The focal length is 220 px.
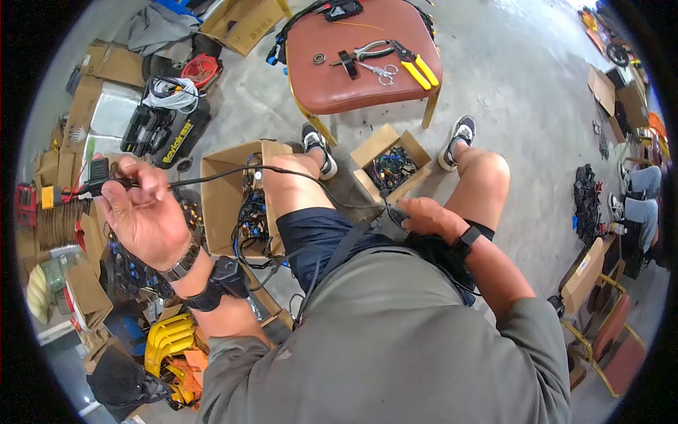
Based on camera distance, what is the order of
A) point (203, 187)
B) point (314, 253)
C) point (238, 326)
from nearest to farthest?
1. point (238, 326)
2. point (314, 253)
3. point (203, 187)

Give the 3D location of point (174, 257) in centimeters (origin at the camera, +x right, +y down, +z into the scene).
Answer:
(-18.2, 4.5, 17.7)

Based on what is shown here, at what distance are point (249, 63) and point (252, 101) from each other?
0.280 meters

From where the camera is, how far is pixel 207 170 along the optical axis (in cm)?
77.1

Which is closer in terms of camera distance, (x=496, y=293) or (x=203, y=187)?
(x=496, y=293)

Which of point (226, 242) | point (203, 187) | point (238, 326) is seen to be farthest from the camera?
point (226, 242)

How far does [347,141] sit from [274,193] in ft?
1.761

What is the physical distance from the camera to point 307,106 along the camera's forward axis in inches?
18.96

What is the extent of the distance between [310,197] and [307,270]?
166 millimetres

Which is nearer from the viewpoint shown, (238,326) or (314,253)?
(238,326)

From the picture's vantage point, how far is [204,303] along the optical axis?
0.220 meters

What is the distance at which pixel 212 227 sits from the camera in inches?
31.50

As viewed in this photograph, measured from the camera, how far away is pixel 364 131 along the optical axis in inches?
34.71

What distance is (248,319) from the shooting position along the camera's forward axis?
279 mm

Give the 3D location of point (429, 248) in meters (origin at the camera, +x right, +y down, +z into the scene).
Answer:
(0.192, 0.074, 0.462)

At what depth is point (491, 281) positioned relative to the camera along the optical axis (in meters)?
0.290

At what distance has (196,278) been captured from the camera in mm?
213

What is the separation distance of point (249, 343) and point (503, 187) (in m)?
0.562

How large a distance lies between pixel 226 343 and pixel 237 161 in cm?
74.1

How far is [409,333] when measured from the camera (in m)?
0.196

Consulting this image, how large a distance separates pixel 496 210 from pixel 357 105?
1.313 feet

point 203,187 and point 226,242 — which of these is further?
point 226,242

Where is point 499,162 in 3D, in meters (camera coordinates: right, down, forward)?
(0.349, -0.120, 0.387)
